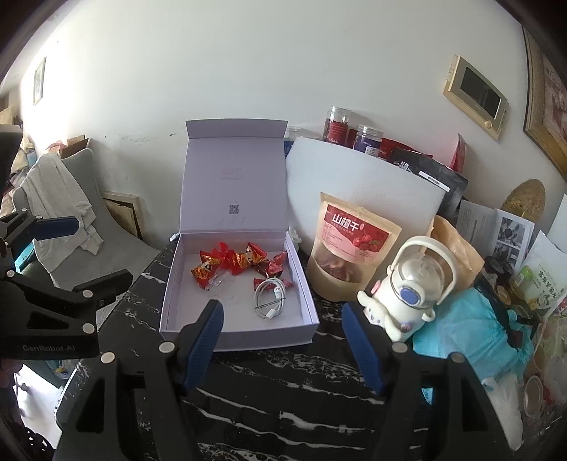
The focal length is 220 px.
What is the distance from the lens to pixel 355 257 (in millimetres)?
338

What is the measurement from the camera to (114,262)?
70.9 cm

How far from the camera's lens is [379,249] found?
0.32 meters

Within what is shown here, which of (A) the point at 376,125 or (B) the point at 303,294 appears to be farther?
(A) the point at 376,125

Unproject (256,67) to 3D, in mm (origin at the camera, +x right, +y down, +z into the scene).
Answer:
(-70, -487, 449)

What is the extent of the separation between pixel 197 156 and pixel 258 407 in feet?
1.58

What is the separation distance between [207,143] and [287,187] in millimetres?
209

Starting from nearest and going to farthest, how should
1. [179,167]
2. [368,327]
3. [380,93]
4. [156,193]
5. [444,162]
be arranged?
[368,327], [380,93], [444,162], [179,167], [156,193]

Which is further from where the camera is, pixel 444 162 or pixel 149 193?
pixel 149 193

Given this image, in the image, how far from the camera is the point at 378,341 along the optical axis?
0.08m

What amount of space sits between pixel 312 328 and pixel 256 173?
32.8cm

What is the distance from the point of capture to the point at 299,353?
30.5cm

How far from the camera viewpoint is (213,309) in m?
0.10

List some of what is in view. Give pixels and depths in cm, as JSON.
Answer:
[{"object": "box", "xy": [308, 301], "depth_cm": 33.1}]

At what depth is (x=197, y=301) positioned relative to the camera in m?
0.35

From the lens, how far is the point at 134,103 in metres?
0.54

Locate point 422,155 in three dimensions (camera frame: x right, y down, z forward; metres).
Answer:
(0.294, -0.187, 0.359)

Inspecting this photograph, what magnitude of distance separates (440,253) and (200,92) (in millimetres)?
714
